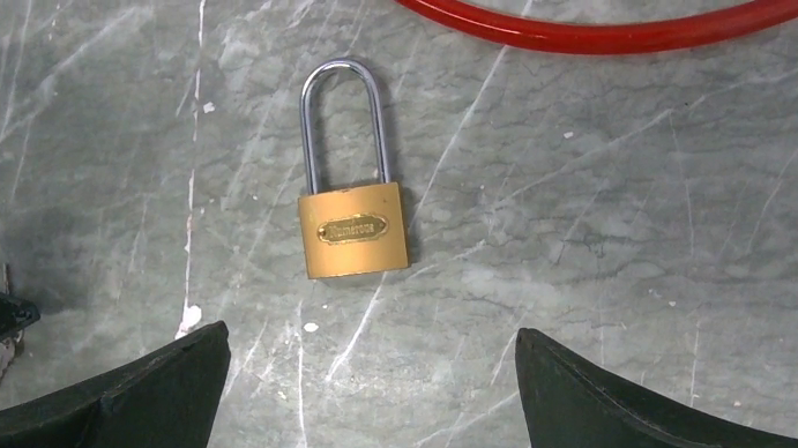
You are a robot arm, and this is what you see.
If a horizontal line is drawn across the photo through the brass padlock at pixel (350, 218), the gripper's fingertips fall below it.
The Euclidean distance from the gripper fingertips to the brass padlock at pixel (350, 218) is 12 cm.
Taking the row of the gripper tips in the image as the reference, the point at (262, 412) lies below it.
